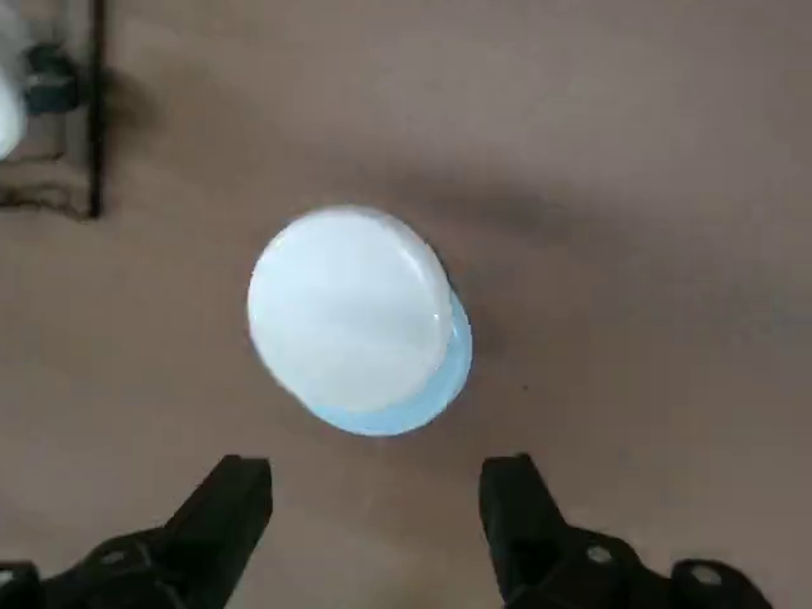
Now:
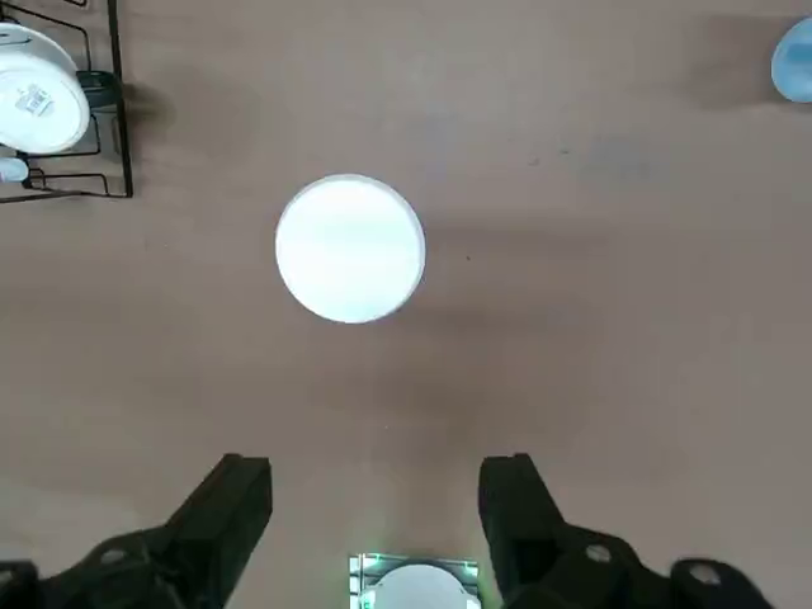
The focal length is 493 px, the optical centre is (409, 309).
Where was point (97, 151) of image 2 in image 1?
[61, 154]
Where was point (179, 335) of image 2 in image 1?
[139, 396]
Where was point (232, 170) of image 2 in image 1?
[232, 212]
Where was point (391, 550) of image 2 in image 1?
out of view
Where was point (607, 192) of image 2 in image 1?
[738, 341]
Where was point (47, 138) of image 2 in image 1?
out of view
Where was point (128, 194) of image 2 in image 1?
[95, 217]
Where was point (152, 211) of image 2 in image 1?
[124, 242]
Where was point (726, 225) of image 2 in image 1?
out of view
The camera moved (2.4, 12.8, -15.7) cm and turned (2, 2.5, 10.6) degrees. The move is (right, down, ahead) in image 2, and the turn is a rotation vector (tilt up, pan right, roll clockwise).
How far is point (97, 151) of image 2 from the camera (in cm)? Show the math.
In image 1: (61, 154)
Lens distortion: small
With the camera's turn undone = (61, 154) rotated by (-2, -2.5, -10.6) degrees = (9, 238)
Parallax in x = 9 - 97 = -88 px
Pixels from centre = 9 - 409 = -400 px
Depth = (focal length * move right - pixels from centre * move ahead) / parallax = (493 * 2.4 - (-400) * (-15.7)) / (-88) = (1183.2 - 6280) / (-88) = -5096.8 / (-88) = 57.9 cm
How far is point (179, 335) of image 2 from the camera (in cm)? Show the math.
In image 1: (139, 396)
Lens distortion: small
With the camera's turn undone = (139, 396) rotated by (-2, -2.5, -10.6) degrees = (131, 468)
Parallax in y = 468 - 335 = 133 px
Pixels from centre = 468 - 309 = 159 px
Depth = (focal length * move down - pixels from centre * move ahead) / parallax = (493 * 12.8 - 159 * (-15.7)) / 133 = (6310.4 - (-2496.3)) / 133 = 8806.7 / 133 = 66.2 cm
